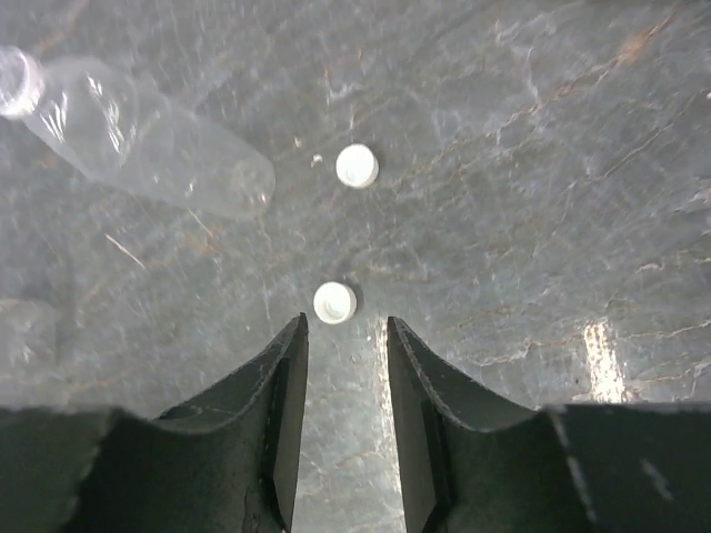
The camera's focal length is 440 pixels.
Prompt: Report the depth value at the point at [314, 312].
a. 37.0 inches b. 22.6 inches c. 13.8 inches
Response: c.

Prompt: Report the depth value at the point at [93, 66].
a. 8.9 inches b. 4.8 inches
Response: a.

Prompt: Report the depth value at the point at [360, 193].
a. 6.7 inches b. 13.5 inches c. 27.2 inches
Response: b.

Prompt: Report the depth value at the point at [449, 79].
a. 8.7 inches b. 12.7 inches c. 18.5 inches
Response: b.

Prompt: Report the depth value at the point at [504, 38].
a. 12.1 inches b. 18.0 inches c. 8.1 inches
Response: a.

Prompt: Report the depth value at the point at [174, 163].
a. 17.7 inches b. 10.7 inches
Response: b.

